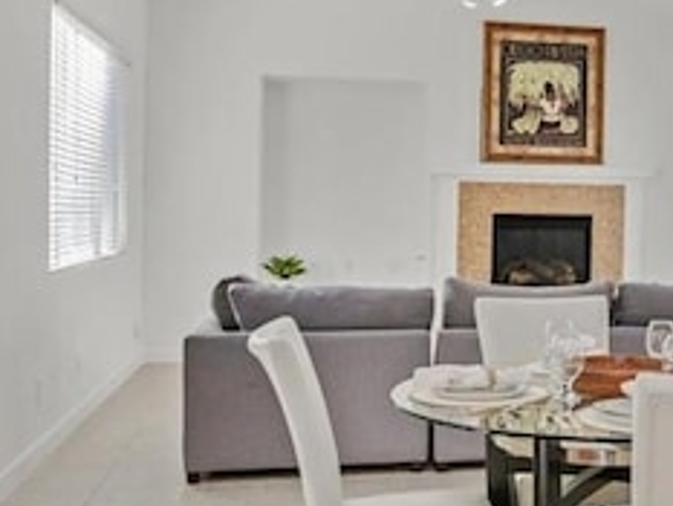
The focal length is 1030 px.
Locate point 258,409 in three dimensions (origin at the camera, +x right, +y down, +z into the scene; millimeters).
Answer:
(-318, 692, 4828)

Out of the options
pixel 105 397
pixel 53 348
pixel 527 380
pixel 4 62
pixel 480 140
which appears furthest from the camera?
pixel 480 140

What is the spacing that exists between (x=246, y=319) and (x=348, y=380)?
1.78ft

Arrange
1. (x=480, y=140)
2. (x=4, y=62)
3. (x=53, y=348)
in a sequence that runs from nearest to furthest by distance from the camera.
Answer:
1. (x=4, y=62)
2. (x=53, y=348)
3. (x=480, y=140)

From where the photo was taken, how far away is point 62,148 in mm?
5864

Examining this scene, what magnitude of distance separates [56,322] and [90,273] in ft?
2.84

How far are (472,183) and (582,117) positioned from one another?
1.09 meters

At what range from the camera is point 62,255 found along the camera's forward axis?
591 cm

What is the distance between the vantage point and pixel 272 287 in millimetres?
5082

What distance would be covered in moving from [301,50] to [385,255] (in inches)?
71.7

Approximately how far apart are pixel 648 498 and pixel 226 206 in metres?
6.77

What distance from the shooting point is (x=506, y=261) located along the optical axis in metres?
8.62

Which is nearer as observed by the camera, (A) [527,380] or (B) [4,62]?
(A) [527,380]

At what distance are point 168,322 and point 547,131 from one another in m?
3.35

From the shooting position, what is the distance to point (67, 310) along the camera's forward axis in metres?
5.80

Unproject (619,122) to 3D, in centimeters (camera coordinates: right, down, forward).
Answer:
(241, -111, 852)

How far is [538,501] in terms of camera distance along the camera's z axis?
2.45m

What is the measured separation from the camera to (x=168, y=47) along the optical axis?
838 centimetres

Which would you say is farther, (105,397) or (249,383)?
(105,397)

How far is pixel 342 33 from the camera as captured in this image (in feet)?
27.6

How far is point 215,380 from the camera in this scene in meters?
4.84

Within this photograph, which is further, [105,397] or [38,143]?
[105,397]

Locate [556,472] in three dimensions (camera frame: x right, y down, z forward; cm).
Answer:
(53, 53, 247)
